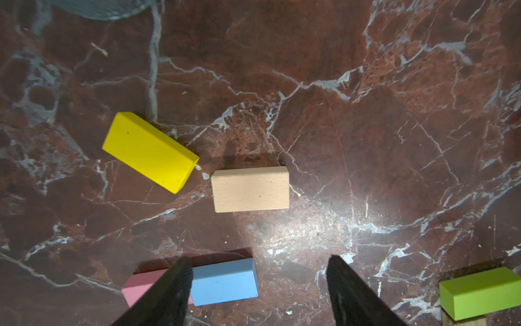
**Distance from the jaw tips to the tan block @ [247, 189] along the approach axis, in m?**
0.054 meters

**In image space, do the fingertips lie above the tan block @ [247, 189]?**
no

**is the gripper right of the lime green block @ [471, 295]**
no

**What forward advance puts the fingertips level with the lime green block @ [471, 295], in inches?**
1.3 inches

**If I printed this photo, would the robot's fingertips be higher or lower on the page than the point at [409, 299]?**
higher

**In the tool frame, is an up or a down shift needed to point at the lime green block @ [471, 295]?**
down

